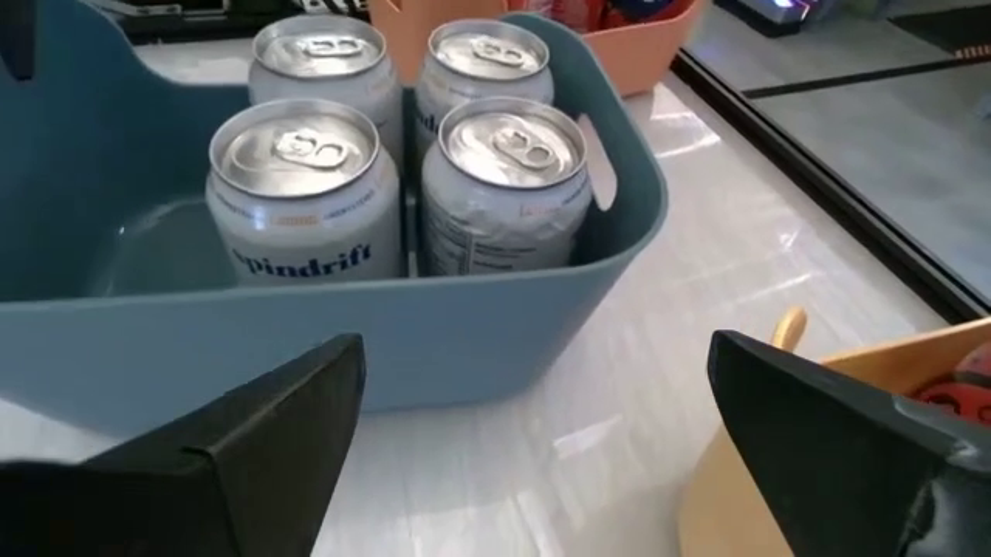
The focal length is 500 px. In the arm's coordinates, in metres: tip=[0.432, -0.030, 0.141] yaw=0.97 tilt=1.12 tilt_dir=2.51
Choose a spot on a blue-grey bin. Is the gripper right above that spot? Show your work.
Blue-grey bin: at (115, 361)
Spot straight below the gripper: (494, 551)
Gap right in the picture ≈ -0.135 m
Gap up in the picture ≈ 0.032 m
Picture right, in the arm's axes = (cos(yaw), sin(yaw)) = (cos(0.97), sin(0.97)) = (0.565, 0.825)
Picture up, in the arm's axes = (-sin(yaw), cos(yaw)) = (-0.825, 0.565)
Move = gap right * picture right + gap up * picture up = -0.135 * (0.565, 0.825) + 0.032 * (-0.825, 0.565) = (-0.103, -0.093) m
Goal = tip + move = (0.432, -0.030) + (-0.103, -0.093) = (0.329, -0.123) m
Distance to move = sqrt((-0.103)^2 + (-0.093)^2) = 0.139 m
Lined up (within 0.02 m)? 0.139 >= 0.02, so no
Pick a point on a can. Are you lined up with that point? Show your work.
Can: at (507, 183)
Spot straight below the gripper: (494, 551)
Gap right in the picture ≈ -0.006 m (measured parallel to the ground, though from here the point appears right of the landing spot)
Gap up in the picture ≈ 0.087 m
Picture right, in the arm's axes = (cos(yaw), sin(yaw)) = (cos(0.97), sin(0.97)) = (0.565, 0.825)
Picture up, in the arm's axes = (-sin(yaw), cos(yaw)) = (-0.825, 0.565)
Move = gap right * picture right + gap up * picture up = -0.006 * (0.565, 0.825) + 0.087 * (-0.825, 0.565) = (-0.075, 0.044) m
Goal = tip + move = (0.432, -0.030) + (-0.075, 0.044) = (0.357, 0.014) m
Distance to move = sqrt((-0.075)^2 + 0.044^2) = 0.087 m
Lined up (within 0.02 m)? 0.087 >= 0.02, so no
